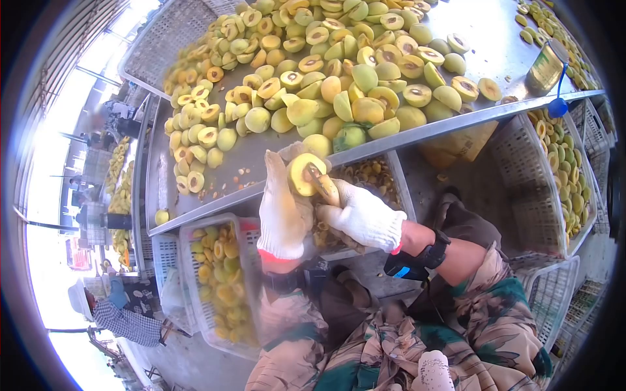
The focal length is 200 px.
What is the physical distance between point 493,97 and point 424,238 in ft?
1.15

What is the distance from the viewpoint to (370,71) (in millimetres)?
306

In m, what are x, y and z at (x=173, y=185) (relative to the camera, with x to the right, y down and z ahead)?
(-0.490, -0.027, 0.555)

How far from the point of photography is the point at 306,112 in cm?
34.9

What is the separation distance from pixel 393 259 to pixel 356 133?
210 millimetres

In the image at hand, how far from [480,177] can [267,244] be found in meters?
0.76

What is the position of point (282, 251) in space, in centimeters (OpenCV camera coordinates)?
(-4.5, 7.6, 24.9)

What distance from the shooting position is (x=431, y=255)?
8.39 inches

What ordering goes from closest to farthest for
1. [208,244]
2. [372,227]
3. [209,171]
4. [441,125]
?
[372,227] < [441,125] < [209,171] < [208,244]

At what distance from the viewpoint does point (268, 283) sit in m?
0.26

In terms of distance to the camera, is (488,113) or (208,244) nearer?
(488,113)

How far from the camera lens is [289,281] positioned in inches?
10.21

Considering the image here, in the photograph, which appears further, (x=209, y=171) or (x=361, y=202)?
(x=209, y=171)

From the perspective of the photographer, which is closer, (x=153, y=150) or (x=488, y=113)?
(x=488, y=113)

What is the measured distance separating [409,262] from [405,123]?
0.23 meters

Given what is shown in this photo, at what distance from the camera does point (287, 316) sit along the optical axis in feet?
0.85

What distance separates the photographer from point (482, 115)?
0.785 feet

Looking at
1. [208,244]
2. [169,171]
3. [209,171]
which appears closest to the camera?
[209,171]

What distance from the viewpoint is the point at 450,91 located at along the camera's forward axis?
0.27m

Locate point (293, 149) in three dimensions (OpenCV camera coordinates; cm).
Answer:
(-3.2, -5.7, 25.9)

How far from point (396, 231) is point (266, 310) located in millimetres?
222

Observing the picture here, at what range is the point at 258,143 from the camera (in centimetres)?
44.9

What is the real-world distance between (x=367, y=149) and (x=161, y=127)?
83.6cm
